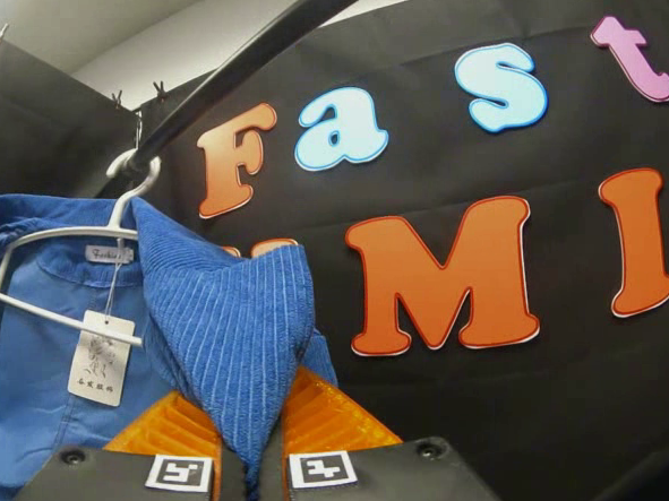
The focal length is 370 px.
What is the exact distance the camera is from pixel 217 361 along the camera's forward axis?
11.0 centimetres

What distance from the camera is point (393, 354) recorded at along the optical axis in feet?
2.069

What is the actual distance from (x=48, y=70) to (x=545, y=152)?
1.337m

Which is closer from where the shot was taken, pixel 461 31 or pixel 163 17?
pixel 461 31

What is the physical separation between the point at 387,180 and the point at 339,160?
116mm

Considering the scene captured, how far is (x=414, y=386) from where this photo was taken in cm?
62.0

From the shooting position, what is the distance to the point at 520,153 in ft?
1.873

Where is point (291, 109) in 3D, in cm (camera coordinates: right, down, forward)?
(-8.9, -37.1, 77.7)

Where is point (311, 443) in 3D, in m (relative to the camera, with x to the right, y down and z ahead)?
(-0.002, 0.061, 0.088)

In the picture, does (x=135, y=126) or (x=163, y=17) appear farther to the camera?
(x=163, y=17)

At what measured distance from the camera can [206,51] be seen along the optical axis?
1.453m

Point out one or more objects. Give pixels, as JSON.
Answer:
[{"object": "white hanger", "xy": [49, 269]}, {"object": "paper tag", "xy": [96, 365]}]

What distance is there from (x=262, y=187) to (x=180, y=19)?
1798 millimetres

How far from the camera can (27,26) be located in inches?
49.59

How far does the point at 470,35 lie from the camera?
0.642 metres

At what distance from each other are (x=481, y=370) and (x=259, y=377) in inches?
23.04

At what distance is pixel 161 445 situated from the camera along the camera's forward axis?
0.078 metres

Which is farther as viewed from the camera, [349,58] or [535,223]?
[349,58]
